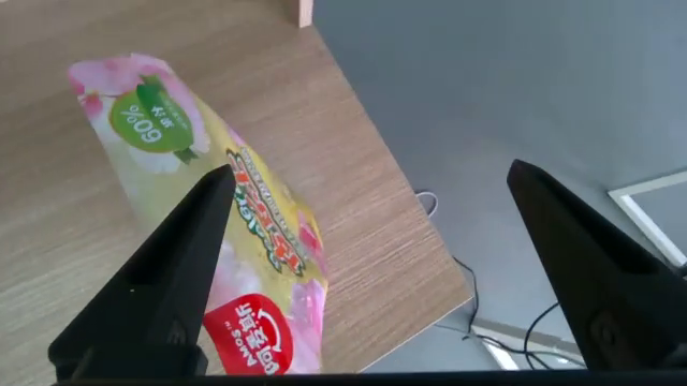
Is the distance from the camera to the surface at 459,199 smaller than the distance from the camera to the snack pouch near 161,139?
no
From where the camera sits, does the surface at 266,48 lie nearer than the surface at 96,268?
no
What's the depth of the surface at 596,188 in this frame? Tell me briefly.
Somewhere near 1.279 metres.
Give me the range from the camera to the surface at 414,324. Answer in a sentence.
It's roughly 0.319 metres from the lens.
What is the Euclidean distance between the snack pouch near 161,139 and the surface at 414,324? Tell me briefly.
Close to 0.268 metres.
